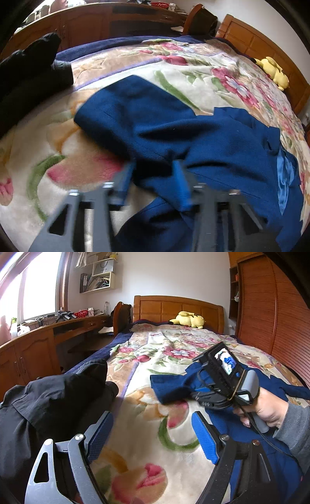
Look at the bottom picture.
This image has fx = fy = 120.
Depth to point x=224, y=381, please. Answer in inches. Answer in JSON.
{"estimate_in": 7.0}
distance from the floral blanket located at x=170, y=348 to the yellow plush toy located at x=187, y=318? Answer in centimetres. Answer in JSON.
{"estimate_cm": 94.3}
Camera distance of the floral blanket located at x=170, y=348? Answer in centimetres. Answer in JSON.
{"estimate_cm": 66.5}
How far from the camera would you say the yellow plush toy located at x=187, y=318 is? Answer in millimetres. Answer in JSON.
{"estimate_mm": 1305}
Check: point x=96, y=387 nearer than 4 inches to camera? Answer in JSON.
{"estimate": false}
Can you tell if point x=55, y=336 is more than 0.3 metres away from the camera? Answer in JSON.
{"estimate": true}
